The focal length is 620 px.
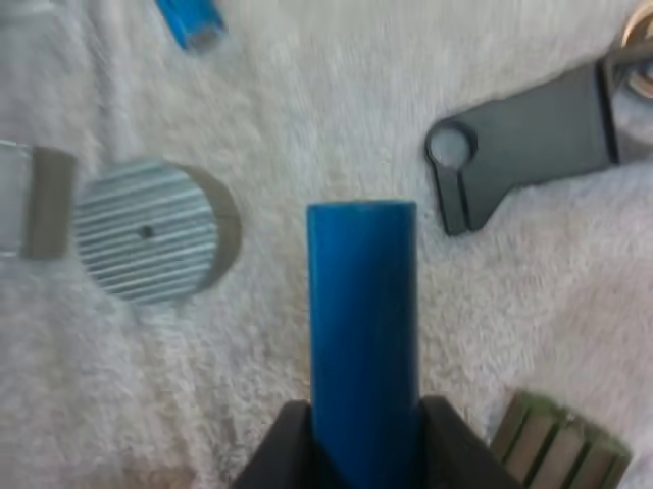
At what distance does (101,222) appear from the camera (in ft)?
0.69

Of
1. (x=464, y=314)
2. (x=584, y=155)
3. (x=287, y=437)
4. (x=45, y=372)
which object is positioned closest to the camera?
(x=287, y=437)

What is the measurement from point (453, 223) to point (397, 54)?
6.3cm

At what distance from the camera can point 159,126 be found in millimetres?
233

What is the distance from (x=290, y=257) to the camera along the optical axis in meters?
0.23

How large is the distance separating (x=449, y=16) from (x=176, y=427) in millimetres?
183

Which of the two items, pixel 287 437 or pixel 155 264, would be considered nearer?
pixel 287 437

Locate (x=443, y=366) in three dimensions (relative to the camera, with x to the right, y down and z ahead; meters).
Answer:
(0.038, 0.041, 0.228)

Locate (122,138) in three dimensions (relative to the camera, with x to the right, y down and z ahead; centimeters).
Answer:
(-8.1, -4.4, 23.5)

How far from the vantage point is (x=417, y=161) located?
8.79 inches

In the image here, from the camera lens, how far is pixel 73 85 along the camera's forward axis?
0.773ft

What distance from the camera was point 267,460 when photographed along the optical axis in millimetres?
77

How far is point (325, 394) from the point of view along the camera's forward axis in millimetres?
86

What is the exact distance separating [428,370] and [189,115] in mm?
129

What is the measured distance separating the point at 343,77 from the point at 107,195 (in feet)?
0.30

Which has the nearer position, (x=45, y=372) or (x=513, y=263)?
(x=513, y=263)

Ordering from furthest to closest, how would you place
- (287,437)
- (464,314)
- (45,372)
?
(45,372) > (464,314) > (287,437)

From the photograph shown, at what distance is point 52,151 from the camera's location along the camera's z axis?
0.22 meters

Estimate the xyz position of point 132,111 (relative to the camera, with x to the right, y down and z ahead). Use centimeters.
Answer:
(-7.7, -5.4, 23.4)

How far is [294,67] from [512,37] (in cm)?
7.7

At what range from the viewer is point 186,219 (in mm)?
207

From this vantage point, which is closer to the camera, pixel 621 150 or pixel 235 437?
pixel 621 150

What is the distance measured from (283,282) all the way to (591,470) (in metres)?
0.12
